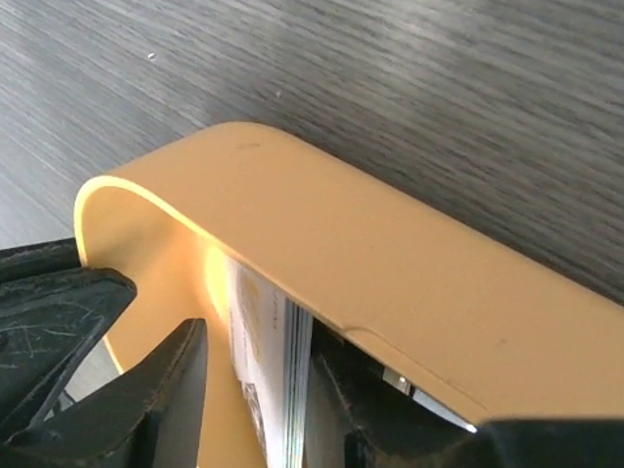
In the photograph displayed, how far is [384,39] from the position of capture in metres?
0.11

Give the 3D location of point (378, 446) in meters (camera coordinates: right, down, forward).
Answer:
(0.008, 0.025, 0.067)

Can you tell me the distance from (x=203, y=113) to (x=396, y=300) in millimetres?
89

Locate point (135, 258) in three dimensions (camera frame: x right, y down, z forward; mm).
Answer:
(-50, 7, 157)

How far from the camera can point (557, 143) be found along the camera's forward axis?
0.10 metres

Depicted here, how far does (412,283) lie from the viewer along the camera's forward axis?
0.09 metres

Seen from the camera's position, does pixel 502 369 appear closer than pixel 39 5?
Yes

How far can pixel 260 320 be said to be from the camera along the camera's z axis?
13.5 centimetres

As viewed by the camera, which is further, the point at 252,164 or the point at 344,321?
the point at 252,164

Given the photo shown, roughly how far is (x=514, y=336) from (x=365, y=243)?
28 millimetres

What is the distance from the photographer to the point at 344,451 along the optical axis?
69 mm

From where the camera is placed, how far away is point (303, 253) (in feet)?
0.31

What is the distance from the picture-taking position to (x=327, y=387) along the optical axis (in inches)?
3.82

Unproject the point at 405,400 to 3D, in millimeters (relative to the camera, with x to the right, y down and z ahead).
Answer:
(15, 26, 90)

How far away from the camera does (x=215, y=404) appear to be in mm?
175

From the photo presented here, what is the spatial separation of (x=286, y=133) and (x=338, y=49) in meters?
0.02

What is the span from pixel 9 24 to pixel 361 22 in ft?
0.52

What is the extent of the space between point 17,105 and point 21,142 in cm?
2.1

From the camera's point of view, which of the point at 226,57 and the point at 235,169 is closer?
the point at 235,169

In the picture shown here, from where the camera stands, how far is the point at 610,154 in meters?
0.09

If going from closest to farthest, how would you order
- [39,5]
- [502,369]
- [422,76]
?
[502,369] < [422,76] < [39,5]

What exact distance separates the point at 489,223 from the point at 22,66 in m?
0.19

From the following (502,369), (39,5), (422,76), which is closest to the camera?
(502,369)
